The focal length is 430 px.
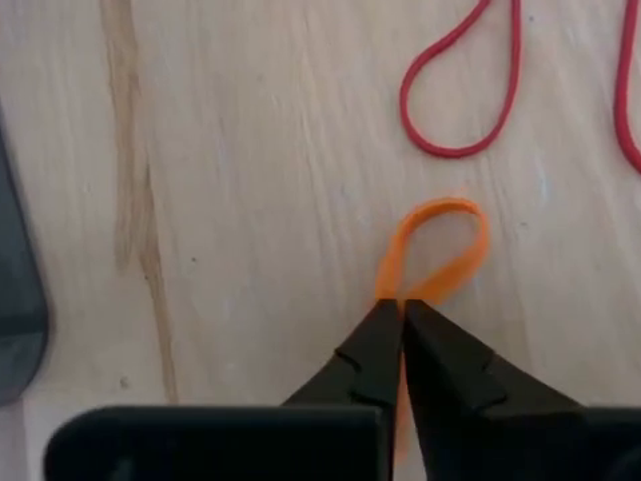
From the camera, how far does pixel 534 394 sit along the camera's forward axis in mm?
59

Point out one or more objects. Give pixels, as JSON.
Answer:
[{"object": "thin orange rubber band", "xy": [434, 247]}]

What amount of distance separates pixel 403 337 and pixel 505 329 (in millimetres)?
20

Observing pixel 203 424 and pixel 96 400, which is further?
pixel 96 400

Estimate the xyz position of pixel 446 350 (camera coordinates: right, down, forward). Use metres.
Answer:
(0.022, 0.019, 0.075)

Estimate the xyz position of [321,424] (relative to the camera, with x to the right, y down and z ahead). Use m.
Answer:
(0.000, 0.015, 0.035)

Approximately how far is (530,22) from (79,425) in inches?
4.00

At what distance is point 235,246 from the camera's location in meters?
0.093

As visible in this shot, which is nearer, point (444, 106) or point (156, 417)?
point (156, 417)

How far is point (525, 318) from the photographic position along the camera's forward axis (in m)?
0.079

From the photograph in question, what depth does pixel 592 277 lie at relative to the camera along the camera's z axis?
0.254 ft

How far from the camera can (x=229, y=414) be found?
0.036m

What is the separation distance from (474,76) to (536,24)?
17 millimetres

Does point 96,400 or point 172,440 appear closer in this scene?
point 172,440

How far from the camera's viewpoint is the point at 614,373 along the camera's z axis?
7.6cm

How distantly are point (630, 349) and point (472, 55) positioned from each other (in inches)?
2.61

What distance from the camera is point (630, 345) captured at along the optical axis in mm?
75

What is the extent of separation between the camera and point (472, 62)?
3.53 inches
